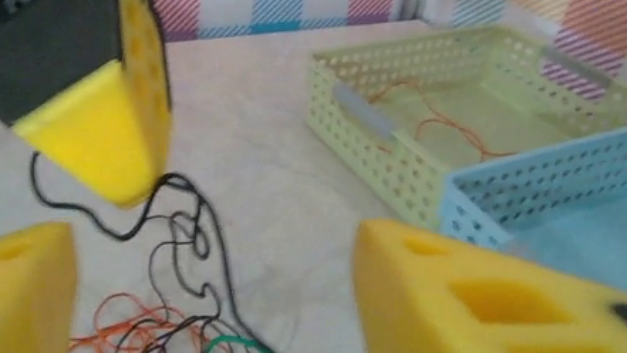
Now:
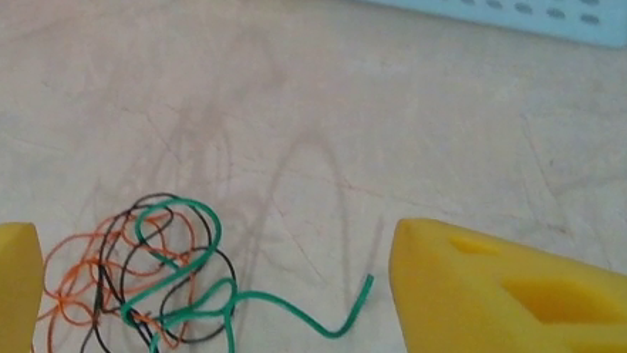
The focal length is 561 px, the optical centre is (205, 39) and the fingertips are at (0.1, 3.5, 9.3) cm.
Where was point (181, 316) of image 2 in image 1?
out of view
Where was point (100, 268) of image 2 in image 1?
[157, 346]
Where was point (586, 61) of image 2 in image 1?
out of view
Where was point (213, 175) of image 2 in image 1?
[272, 343]
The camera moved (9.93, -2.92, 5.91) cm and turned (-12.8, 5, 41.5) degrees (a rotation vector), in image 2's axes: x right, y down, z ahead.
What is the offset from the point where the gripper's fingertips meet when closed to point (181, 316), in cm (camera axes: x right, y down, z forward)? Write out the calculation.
Match in image 1: out of view, so can't triangulate
Estimated depth ≈ 27.3 cm
Right of the camera = (x - centre x) * depth / focal length = (181 - 205) * 27.3 / 561 = -1.2 cm
Down from the camera = (y - centre y) * depth / focal length = (316 - 39) * 27.3 / 561 = 13.5 cm
From the fingertips = (right, down, depth) - fingertips = (-1.2, 13.5, 27.3) - (0.1, 3.5, 9.3) = (-1.3, 10.0, 18.0) cm
Between the fingers? no
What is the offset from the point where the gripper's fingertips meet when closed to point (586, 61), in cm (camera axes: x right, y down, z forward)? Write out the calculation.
Match in image 1: out of view, so can't triangulate
Estimated depth ≈ 27.6 cm
Right of the camera ≈ 19.0 cm
Down from the camera ≈ 1.1 cm
From the fingertips = (right, down, depth) - fingertips = (19.0, 1.1, 27.6) - (0.1, 3.5, 9.3) = (18.9, -2.4, 18.3) cm
Between the fingers? no
